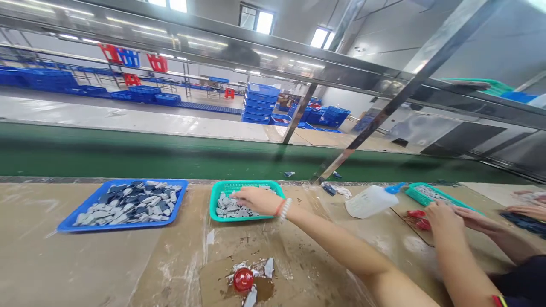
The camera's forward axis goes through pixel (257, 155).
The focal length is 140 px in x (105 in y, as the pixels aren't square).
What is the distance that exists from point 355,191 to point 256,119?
1.818 metres

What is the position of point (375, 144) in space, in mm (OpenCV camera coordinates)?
(1068, -134, 1229)

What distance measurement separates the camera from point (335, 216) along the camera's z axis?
1.491ft

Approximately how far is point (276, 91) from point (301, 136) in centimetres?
106.8

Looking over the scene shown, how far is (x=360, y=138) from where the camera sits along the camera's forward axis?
39.6cm

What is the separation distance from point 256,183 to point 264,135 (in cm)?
60.5

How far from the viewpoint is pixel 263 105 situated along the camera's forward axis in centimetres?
190.4

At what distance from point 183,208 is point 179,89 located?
632.9cm

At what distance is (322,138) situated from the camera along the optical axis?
107.2 centimetres

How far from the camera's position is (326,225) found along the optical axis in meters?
0.259

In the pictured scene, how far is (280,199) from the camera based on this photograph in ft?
0.969

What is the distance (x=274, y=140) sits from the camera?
933 millimetres

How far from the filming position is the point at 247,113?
208.1 centimetres

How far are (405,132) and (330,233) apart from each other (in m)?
1.910

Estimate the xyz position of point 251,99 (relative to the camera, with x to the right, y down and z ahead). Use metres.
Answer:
(-0.081, -1.018, 1.847)

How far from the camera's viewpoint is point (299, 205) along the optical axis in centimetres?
46.8

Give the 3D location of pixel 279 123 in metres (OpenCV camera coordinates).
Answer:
(0.349, -0.698, 2.179)
